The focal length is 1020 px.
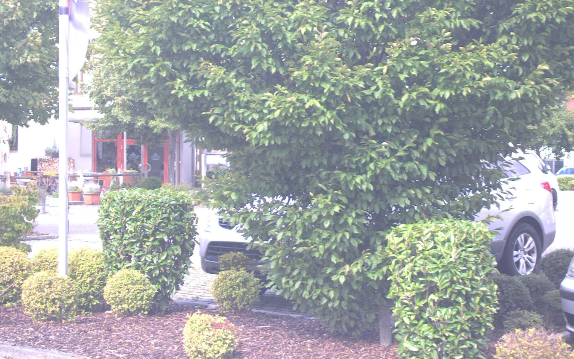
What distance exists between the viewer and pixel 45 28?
60.8 feet

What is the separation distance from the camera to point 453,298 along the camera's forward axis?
241 inches

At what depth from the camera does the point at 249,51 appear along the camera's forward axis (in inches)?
251

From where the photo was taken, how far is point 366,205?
6.61 m

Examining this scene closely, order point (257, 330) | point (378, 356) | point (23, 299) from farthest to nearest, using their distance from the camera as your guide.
1. point (23, 299)
2. point (257, 330)
3. point (378, 356)

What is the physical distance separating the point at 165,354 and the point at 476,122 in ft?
9.56

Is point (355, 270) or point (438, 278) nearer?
point (438, 278)

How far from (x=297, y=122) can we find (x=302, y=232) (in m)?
1.02

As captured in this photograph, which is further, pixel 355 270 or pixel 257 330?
pixel 257 330

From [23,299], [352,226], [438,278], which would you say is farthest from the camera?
[23,299]

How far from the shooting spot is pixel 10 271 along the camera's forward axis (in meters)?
10.3

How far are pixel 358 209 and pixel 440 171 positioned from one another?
1.93 feet

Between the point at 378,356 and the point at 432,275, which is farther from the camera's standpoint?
the point at 378,356

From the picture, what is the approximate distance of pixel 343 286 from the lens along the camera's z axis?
21.8ft

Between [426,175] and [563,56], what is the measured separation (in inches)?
59.2

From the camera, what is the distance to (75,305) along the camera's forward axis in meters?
8.95

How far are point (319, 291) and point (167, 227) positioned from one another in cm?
273

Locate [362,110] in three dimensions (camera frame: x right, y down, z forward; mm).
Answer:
(461, -384, 6100)

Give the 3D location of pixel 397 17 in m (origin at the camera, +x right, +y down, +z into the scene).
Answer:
(0.68, -0.95, 6.19)

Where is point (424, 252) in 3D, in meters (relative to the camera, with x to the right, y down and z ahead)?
(0.83, 0.45, 6.10)

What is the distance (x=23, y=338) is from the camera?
8593 millimetres

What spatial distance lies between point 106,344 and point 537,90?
3931 mm

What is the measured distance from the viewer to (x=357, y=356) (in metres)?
7.01
